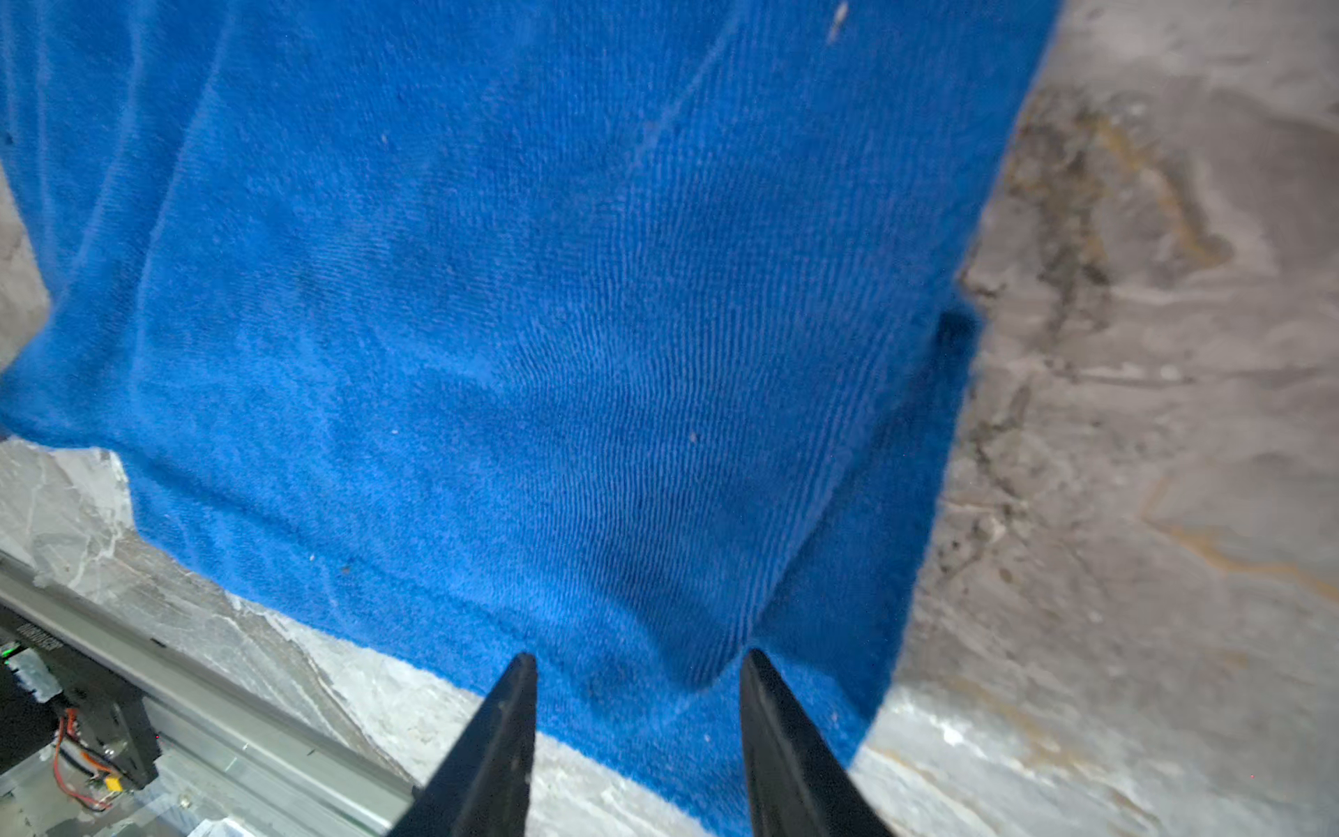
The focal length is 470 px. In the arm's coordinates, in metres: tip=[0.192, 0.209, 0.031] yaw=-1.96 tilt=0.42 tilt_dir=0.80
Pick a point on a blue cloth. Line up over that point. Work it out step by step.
Blue cloth: at (509, 338)
Going straight down, the gripper lands at: (661, 621)
Gap right in the picture ≈ -0.031 m
Gap up in the picture ≈ 0.061 m
Picture right, in the arm's axes = (cos(yaw), sin(yaw)) = (cos(-1.96), sin(-1.96)) = (-0.379, -0.925)
Picture up, in the arm's axes = (-sin(yaw), cos(yaw)) = (0.925, -0.379)
Move = gap right × picture right + gap up × picture up = -0.031 × (-0.379, -0.925) + 0.061 × (0.925, -0.379) = (0.068, 0.006) m
Goal = tip + move = (0.192, 0.209) + (0.068, 0.006) = (0.260, 0.215) m
Distance to move = √(0.068² + 0.006²) = 0.068 m
Already lined up (within 0.02 m)? 0.068 ≥ 0.02, so no
